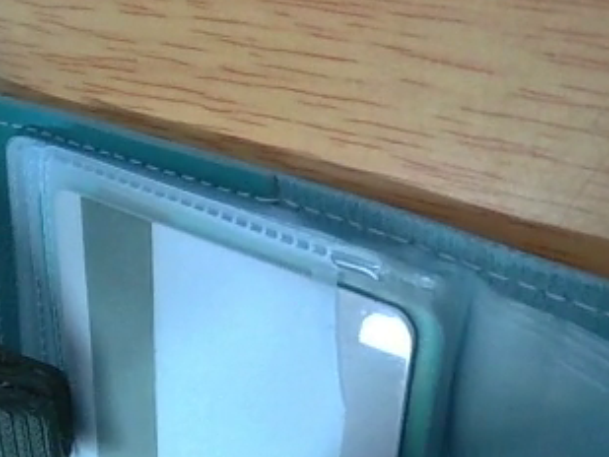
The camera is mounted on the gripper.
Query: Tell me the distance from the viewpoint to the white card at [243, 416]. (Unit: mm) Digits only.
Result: 95
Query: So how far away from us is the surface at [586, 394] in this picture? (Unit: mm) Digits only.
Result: 72
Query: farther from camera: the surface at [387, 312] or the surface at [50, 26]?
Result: surface at [50, 26]
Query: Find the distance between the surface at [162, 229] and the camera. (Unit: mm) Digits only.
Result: 95
